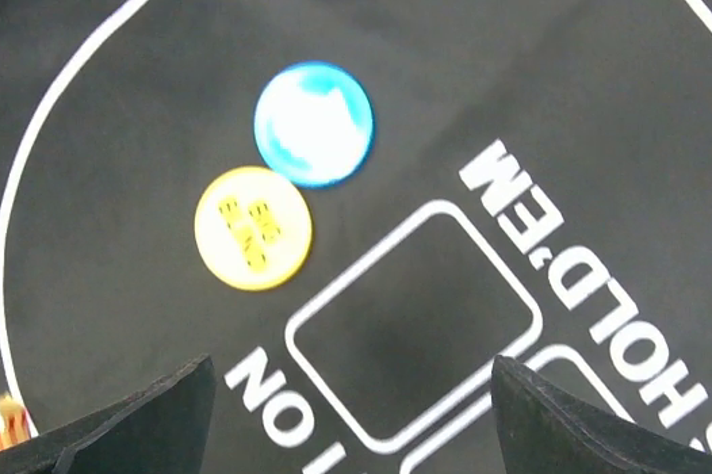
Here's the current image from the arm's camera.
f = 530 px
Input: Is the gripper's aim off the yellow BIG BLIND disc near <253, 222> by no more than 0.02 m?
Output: no
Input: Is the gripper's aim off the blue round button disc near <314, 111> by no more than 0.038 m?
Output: yes
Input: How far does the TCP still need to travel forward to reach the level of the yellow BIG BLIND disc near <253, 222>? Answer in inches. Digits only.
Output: 3.6
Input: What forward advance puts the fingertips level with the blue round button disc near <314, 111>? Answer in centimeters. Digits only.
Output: 12.4
